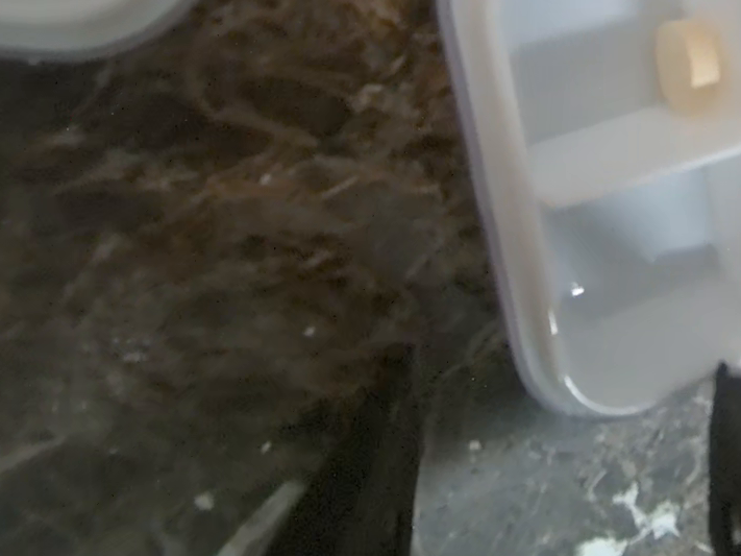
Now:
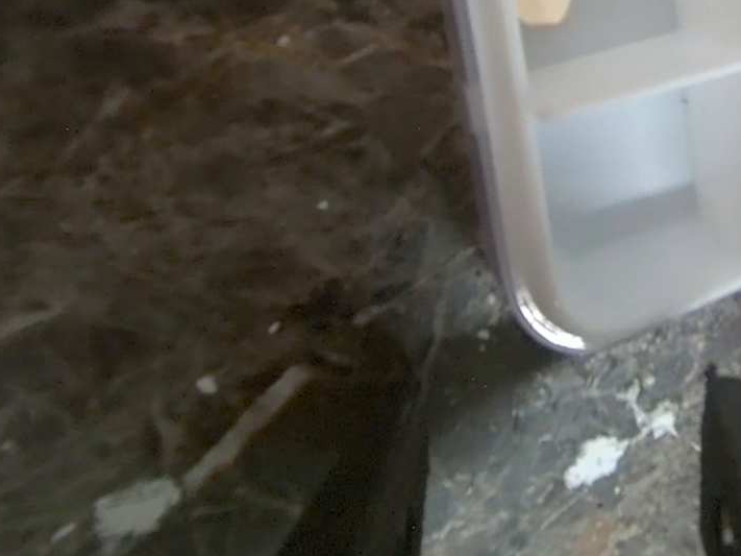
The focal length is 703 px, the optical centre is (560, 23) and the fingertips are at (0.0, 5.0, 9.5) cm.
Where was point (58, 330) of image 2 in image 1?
[63, 457]
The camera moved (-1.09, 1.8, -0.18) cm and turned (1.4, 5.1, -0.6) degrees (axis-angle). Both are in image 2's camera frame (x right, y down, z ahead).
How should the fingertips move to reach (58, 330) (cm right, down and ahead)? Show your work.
In image 1: (63, 457)
Lens distortion: small
With the camera's turn undone = (63, 457) rotated by (-1.4, -5.1, 0.6) degrees = (-52, 508)
Shift in y = 508 - 330 = 178 px
Pixels from centre = 508 - 23 = 485 px
Depth = (focal length · move down - pixels from centre · move ahead) / shift = (703 · 1.8 - 485 · (-0.18)) / 178 = (1265.4 - (-87.3)) / 178 = 1352.7 / 178 = 7.6 cm
Right of the camera ≈ -5.5 cm
Down from the camera ≈ 3.1 cm
Offset = (right, down, depth) - fingertips = (-5.5, 3.1, 7.6) - (0.0, 5.0, 9.5) = (-5.5, -1.9, -1.9) cm
Would closing now pinch that exact spot? no
